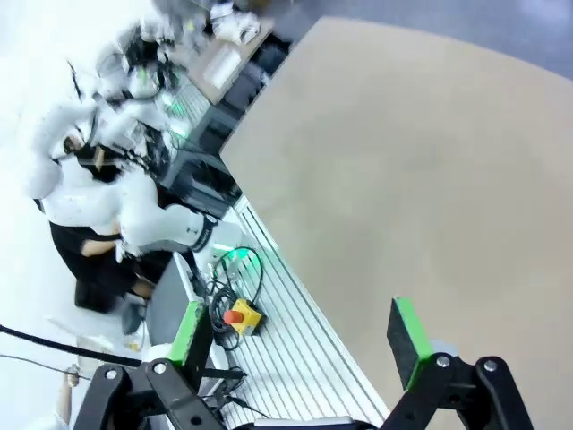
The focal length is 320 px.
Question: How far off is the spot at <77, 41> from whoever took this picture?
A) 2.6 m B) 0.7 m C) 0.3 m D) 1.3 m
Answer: A

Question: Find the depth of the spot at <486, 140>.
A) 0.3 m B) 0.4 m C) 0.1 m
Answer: B

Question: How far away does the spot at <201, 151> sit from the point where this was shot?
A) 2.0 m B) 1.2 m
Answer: A

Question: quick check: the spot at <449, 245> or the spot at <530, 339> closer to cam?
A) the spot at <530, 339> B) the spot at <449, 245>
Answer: A

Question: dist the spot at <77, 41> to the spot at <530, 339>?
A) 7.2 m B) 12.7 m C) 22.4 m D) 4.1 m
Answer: D

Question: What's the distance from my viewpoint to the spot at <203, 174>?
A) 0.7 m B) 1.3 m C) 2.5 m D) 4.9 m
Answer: C

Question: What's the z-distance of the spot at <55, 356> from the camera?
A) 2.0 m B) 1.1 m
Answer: A

